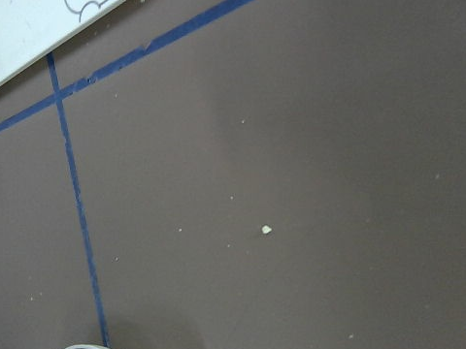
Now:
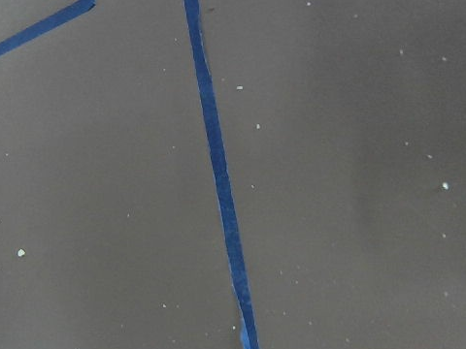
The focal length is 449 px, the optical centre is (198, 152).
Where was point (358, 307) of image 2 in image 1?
out of view
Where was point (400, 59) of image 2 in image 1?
out of view
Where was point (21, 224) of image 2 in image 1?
[265, 198]
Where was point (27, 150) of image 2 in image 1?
[273, 115]
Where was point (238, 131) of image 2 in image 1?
out of view
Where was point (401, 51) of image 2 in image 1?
out of view
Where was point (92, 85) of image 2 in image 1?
[376, 30]
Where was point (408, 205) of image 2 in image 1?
out of view
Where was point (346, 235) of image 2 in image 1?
out of view
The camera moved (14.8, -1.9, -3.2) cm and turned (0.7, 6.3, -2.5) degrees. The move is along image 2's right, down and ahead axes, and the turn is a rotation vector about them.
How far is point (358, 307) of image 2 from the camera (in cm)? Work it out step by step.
Same point in image 1: out of view, so can't triangulate
Estimated depth ≈ 21.6 cm
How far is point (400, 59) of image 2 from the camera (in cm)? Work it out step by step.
Same point in image 1: out of view, so can't triangulate
Estimated depth ≈ 20.1 cm
